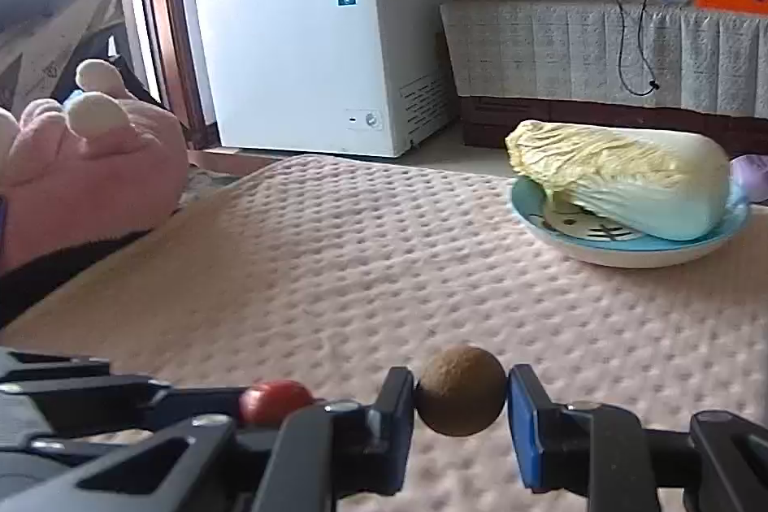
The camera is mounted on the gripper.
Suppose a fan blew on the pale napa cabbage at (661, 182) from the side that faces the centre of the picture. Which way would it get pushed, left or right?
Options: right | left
right
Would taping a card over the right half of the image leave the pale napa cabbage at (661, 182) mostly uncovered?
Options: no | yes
no
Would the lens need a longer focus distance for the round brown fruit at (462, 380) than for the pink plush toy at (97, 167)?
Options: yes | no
no
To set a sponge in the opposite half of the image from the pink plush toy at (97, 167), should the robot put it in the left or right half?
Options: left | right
right
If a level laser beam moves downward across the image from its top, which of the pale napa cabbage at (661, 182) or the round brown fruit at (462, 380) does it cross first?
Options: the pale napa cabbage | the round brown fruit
the pale napa cabbage
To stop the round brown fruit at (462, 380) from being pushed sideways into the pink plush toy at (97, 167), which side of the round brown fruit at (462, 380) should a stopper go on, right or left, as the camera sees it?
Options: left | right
left
